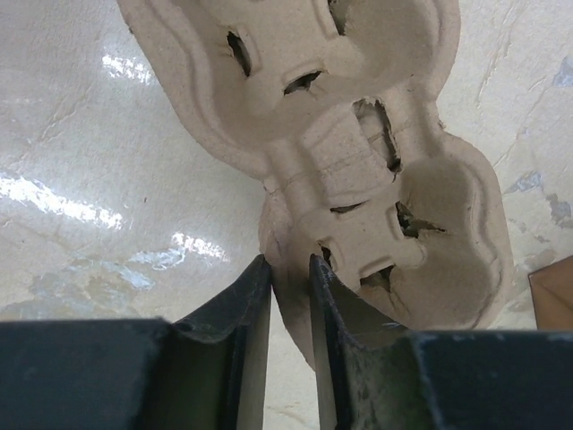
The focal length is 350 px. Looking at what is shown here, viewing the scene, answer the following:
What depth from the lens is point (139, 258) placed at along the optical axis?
212 millimetres

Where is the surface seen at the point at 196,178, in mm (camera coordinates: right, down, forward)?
(-56, -24, 204)

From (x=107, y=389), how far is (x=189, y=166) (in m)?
0.183

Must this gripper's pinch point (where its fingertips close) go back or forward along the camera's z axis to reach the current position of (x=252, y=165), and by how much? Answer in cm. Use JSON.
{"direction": "back", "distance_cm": 2.3}

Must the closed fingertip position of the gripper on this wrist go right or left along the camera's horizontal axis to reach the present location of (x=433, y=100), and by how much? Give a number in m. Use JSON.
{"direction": "right", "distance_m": 0.055}

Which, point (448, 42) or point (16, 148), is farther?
point (16, 148)

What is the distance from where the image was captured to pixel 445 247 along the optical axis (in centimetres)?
17.5

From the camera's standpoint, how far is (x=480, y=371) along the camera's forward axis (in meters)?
0.031

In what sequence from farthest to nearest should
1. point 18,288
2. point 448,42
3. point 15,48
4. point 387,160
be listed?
point 18,288, point 15,48, point 387,160, point 448,42

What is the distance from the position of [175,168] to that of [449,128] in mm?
169

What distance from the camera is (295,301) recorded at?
14.5cm

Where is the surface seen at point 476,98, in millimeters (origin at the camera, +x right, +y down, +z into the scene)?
(114, -76, 218)

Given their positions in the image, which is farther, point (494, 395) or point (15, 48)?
point (15, 48)

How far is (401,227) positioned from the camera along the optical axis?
0.191m

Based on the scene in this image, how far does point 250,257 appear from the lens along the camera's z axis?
223 millimetres

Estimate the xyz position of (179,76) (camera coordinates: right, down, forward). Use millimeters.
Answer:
(-37, -46, 112)

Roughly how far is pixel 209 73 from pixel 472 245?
0.133m

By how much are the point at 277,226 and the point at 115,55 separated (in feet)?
0.433

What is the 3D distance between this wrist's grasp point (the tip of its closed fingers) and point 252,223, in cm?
7.3

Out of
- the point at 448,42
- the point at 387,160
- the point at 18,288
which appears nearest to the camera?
the point at 448,42

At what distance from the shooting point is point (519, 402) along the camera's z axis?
0.029 meters

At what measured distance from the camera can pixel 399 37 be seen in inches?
5.38

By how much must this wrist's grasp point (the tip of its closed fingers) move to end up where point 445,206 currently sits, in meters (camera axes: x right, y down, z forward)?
(0.071, -0.024, 0.012)

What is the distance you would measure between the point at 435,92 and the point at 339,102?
1.43 inches

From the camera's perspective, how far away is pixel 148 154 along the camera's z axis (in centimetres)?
19.7

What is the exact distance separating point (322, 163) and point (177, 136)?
0.102m

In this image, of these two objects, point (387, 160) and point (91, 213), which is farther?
point (91, 213)
